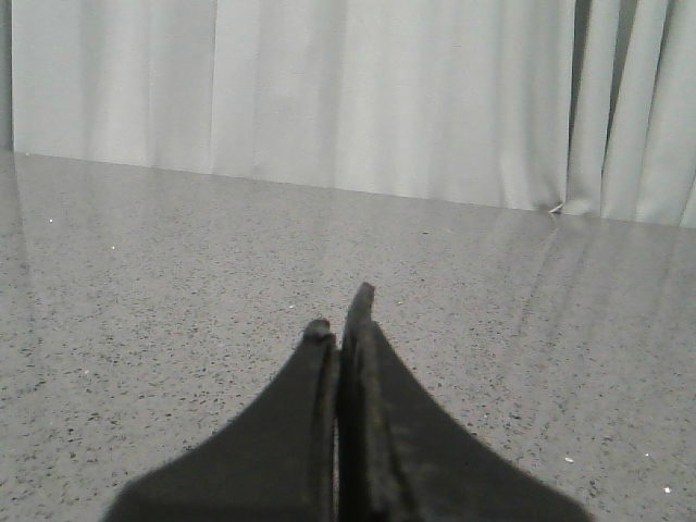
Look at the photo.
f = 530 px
Which sits further from the lens, the spot at (123,485) or the spot at (438,127)?
spot at (438,127)

Let me check the distance from the spot at (24,141) to the spot at (438,127). In cm, please. Just the number.
60

how far is it the spot at (399,418) to the spot at (116,463)
In cm, please. Just the number.
20

In terms of depth, which comes first from the camera: the spot at (327,82) or the spot at (399,418)?
spot at (399,418)

Checking: how far is the spot at (572,26) from the spot at (123,485) in cm? Just the number.
73

Ranking the spot at (116,463) and the spot at (572,26) by distance from the camera, which comes out farther?
spot at (572,26)

